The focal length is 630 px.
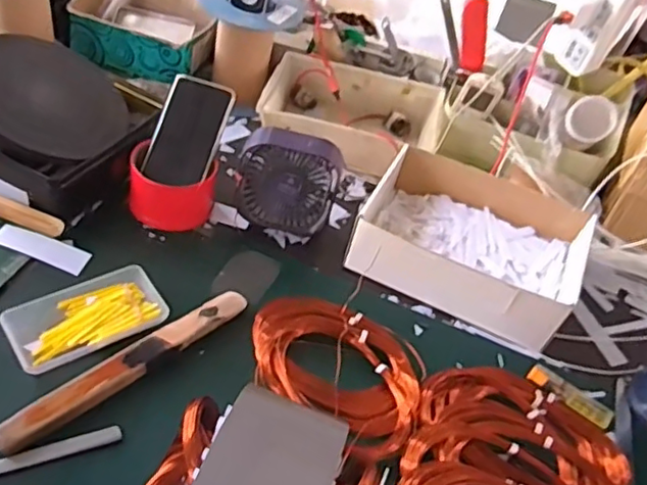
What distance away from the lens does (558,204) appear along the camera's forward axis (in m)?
0.824

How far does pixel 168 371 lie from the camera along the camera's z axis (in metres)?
0.607

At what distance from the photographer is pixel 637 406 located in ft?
2.236

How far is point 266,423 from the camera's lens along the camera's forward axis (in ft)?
1.249

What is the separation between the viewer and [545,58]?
97.4cm

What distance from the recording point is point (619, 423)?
2.263ft

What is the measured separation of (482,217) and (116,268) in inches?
17.67

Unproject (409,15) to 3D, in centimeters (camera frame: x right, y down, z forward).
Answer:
(14.0, -37.8, 111.9)

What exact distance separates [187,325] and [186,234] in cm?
15.8

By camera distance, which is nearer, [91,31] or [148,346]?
[148,346]

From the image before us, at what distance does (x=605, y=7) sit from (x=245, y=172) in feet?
1.687

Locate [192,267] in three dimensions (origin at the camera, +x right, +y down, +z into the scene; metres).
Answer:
(-0.150, 0.028, 0.706)

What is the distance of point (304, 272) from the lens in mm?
742

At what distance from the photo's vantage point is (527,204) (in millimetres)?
830

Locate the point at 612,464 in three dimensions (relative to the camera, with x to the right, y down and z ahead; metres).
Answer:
(0.268, 0.209, 0.613)

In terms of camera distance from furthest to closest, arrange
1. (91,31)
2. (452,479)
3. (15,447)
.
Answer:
(91,31)
(452,479)
(15,447)

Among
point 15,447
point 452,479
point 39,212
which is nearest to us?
point 15,447

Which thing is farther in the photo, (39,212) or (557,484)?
(39,212)

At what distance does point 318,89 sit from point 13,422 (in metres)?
0.644

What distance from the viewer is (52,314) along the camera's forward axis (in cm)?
60.7

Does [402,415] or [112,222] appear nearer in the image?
[402,415]

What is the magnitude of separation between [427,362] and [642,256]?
331mm

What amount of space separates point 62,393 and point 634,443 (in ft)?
1.851
